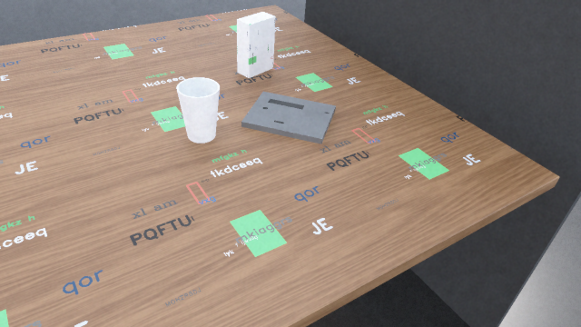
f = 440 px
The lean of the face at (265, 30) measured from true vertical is 0°.
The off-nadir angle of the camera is 52°.
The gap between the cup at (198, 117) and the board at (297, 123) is 58 mm.
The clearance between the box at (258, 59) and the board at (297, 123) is 95 mm.
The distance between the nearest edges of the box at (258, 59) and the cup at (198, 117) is 236 mm.
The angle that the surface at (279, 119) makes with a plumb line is 89°.
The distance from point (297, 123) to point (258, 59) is 268 mm.
